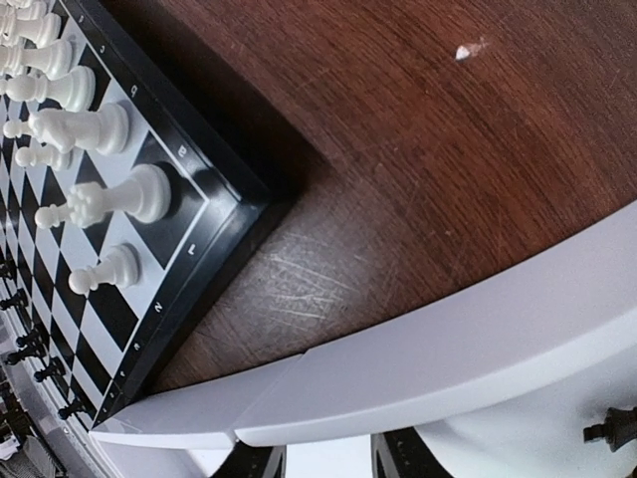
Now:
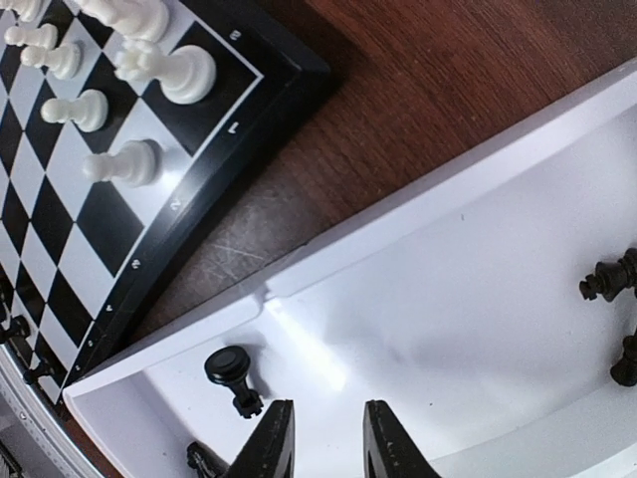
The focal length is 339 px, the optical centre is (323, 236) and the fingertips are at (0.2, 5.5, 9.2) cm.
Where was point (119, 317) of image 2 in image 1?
[131, 382]
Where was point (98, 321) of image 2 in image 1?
[115, 380]
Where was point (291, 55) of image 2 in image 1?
[231, 180]
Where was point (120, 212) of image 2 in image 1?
[119, 302]
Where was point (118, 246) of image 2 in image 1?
[122, 328]
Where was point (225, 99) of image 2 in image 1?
[183, 217]
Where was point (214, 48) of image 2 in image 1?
[167, 164]
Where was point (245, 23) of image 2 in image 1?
[189, 138]
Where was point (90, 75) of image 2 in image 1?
[79, 170]
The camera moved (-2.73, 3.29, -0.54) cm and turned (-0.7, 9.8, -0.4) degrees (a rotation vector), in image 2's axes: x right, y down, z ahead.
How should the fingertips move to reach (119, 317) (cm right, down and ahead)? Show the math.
Match in image 1: (131, 382)
Lens distortion: too large to triangulate
Depth by eye ≈ 12.0 cm
Right of the camera ≈ -8.4 cm
Down from the camera ≈ 3.3 cm
From the fingertips = (right, down, depth) - fingertips = (-8.4, 3.3, 12.0) - (0.2, 5.5, 9.2) = (-8.6, -2.2, 2.8) cm
Is that point where the fingertips would close? no
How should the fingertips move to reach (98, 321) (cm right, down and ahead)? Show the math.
Match in image 1: (115, 380)
Lens distortion: too large to triangulate
Depth by eye ≈ 12.5 cm
Right of the camera ≈ -10.1 cm
Down from the camera ≈ 3.8 cm
From the fingertips = (right, down, depth) - fingertips = (-10.1, 3.8, 12.5) - (0.2, 5.5, 9.2) = (-10.3, -1.7, 3.3) cm
Is that point where the fingertips would close? no
